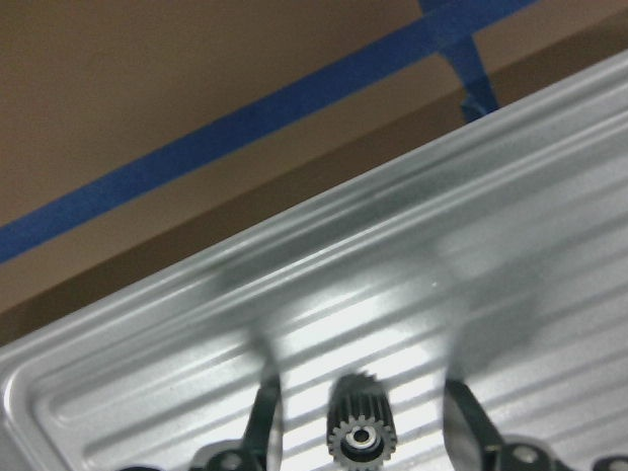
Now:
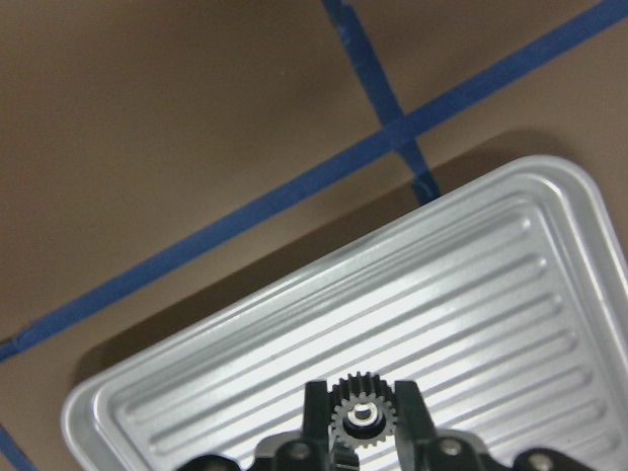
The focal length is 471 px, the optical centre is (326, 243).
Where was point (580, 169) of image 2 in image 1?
out of view
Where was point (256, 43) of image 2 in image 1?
out of view
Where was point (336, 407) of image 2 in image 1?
on the gripper
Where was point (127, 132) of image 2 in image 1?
out of view
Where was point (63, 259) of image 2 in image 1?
out of view
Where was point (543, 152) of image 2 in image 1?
out of view
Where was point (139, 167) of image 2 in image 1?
[84, 47]
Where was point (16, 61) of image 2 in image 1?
out of view
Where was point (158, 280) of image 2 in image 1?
[104, 219]
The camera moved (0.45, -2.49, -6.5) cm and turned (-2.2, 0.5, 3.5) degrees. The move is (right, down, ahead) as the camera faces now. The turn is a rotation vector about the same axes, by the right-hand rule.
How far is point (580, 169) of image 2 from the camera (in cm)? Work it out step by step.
In image 1: out of view, so can't triangulate
Depth ≈ 19.1 cm
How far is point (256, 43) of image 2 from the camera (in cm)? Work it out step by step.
In image 1: out of view, so can't triangulate
Depth ≈ 18.3 cm
